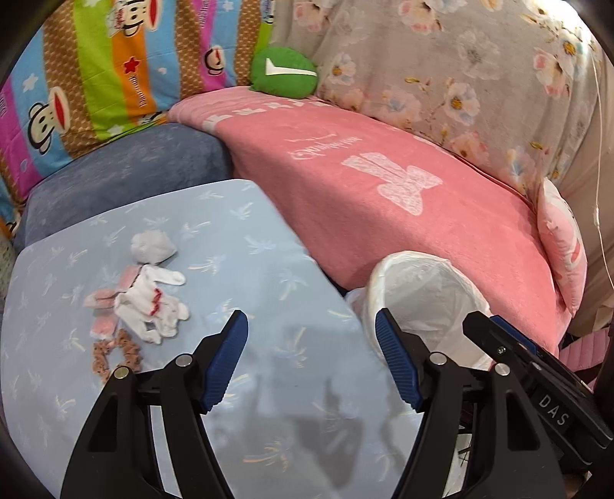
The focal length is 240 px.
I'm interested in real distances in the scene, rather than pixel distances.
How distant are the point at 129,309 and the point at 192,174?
50.7 centimetres

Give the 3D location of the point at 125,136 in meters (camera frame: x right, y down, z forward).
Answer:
(-0.722, -0.445, 0.615)

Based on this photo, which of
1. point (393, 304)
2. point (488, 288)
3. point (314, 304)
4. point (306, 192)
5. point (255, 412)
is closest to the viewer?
point (255, 412)

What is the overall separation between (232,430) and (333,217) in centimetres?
42.2

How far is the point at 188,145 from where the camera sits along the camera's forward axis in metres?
0.595

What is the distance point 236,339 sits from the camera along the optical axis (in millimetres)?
100

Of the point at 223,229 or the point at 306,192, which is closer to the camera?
the point at 223,229

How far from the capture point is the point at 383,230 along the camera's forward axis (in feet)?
1.411

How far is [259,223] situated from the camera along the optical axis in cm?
38.9

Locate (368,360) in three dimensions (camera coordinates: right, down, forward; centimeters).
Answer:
(6.8, 13.1, 25.7)

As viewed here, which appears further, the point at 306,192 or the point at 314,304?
the point at 306,192

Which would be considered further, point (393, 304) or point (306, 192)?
point (306, 192)

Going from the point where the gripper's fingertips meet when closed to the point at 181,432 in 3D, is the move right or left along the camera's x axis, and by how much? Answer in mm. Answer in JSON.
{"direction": "left", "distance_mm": 36}

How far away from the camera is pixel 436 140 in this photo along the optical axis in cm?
82.4

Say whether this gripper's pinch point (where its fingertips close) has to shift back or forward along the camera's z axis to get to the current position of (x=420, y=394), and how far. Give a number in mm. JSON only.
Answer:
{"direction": "back", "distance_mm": 68}

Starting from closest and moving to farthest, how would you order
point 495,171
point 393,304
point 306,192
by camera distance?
point 393,304
point 306,192
point 495,171

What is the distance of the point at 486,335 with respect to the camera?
0.358 ft

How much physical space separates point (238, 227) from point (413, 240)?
306 mm

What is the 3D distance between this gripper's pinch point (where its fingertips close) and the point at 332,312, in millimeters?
175

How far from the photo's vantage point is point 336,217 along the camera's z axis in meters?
0.487

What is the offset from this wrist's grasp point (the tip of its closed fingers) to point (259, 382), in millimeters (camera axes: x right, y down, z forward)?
(-56, 105, 90)

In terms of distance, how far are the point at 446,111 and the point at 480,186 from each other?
1.126 ft

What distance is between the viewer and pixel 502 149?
2.052ft

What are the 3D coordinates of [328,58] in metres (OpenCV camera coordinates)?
(0.078, -0.928, 0.853)

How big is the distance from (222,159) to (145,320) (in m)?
0.591

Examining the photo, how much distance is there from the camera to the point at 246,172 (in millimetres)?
624

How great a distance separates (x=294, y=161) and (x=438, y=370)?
1.642 feet
